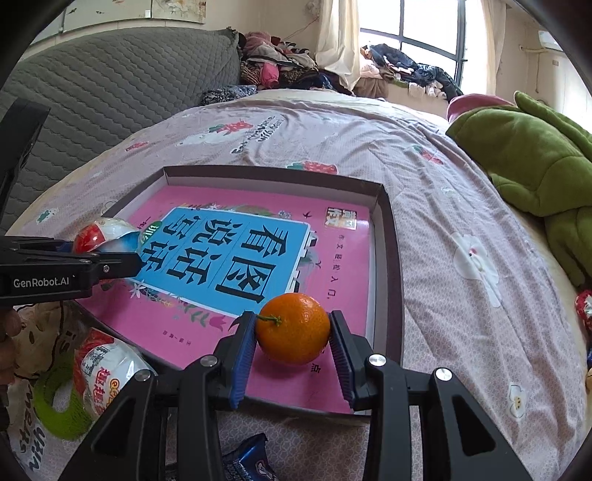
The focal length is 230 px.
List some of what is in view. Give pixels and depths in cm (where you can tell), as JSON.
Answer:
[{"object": "orange", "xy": [293, 327], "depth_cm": 9.9}, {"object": "window", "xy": [425, 37]}]

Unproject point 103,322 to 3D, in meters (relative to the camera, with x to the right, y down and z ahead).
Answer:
(-0.157, 0.052, 0.132)

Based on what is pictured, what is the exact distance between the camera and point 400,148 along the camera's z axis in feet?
1.280

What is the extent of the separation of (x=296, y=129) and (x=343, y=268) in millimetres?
397

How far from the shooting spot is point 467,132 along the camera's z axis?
415mm

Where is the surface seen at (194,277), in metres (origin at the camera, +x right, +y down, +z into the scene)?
(-0.080, 0.015, 0.169)

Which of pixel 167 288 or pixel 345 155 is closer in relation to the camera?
pixel 167 288

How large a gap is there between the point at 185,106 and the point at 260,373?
49.43 inches

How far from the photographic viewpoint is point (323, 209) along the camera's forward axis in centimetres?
23.5

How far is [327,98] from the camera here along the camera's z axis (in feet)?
3.151

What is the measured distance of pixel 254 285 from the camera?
16.6 centimetres

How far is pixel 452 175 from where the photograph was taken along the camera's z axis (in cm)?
33.0

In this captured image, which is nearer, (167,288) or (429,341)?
(429,341)

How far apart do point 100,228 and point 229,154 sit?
0.919ft

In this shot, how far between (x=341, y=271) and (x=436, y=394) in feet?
0.422

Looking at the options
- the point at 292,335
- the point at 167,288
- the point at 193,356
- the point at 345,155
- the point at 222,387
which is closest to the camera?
the point at 222,387

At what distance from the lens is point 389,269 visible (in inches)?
6.21

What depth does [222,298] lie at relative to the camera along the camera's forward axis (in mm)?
157
